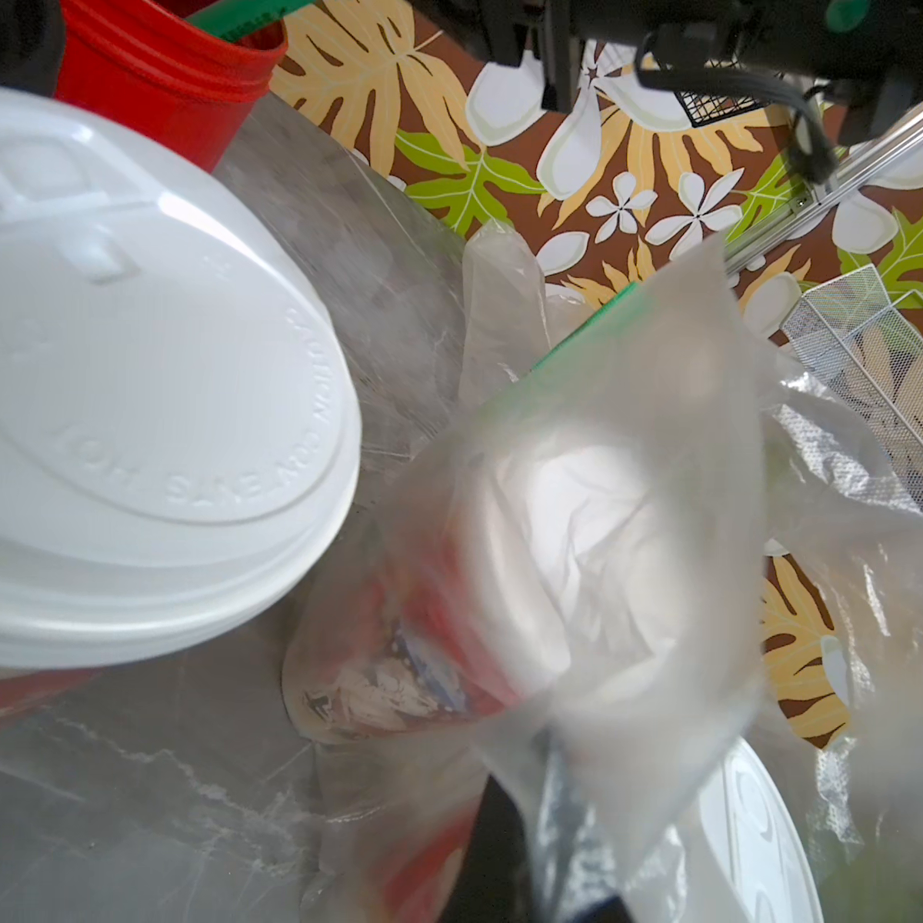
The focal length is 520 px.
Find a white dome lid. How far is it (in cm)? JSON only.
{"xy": [78, 424], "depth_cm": 6.8}
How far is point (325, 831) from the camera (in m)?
0.235
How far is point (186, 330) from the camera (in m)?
0.086
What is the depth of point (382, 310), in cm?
44.8
